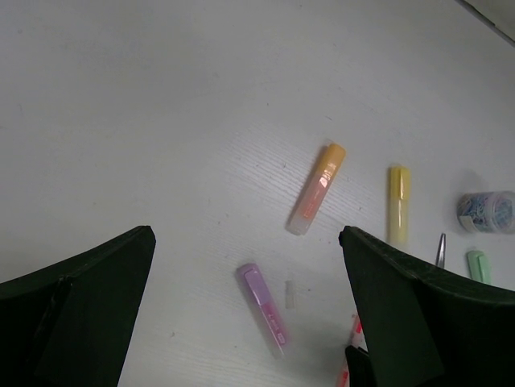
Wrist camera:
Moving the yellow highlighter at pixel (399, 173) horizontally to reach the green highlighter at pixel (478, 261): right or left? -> Right.
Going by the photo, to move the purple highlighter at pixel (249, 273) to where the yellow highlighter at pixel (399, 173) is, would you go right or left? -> Right.
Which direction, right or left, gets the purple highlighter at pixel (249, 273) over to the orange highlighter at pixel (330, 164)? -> Right.
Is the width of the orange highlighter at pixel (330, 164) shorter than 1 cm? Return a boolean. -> False
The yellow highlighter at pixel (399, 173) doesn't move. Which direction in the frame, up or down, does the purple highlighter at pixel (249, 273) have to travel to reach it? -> Up.
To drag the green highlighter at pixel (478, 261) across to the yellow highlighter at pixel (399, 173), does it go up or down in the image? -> Up.
